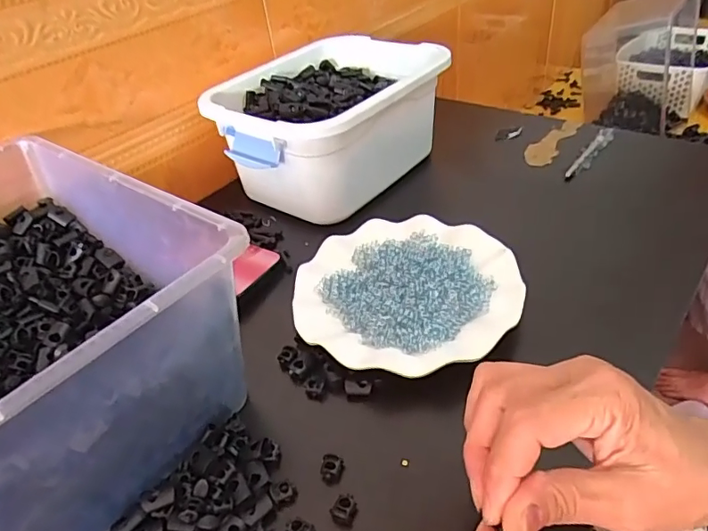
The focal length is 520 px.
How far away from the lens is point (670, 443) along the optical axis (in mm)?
219

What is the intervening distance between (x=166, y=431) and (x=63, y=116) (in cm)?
32.2

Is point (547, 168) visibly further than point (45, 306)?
Yes

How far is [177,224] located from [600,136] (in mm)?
503

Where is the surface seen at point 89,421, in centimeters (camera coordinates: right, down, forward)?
(-13.6, 8.1, 27.0)

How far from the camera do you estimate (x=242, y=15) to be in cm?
59.0

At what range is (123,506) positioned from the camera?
1.039ft

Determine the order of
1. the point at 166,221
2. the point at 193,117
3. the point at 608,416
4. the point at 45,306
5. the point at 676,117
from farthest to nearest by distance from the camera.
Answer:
1. the point at 676,117
2. the point at 193,117
3. the point at 45,306
4. the point at 166,221
5. the point at 608,416

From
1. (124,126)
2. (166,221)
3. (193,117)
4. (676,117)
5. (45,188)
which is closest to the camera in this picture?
(166,221)

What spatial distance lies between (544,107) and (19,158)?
1.085 meters

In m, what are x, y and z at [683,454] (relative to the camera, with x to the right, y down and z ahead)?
(0.138, 0.079, 0.218)

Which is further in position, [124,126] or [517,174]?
[517,174]

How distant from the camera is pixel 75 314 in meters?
0.397

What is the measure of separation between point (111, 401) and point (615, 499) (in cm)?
24.4

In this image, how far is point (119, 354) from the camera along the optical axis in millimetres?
262

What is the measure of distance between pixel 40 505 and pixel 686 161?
2.092 feet

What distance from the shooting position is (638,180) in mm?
577

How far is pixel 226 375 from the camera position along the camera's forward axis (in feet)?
1.168

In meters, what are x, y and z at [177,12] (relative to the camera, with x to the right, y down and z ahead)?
(-0.178, -0.256, 0.528)

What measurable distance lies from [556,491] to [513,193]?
431 millimetres

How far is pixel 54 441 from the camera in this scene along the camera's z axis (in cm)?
25.6

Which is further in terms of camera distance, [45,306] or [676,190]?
[676,190]

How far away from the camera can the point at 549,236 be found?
2.092 ft
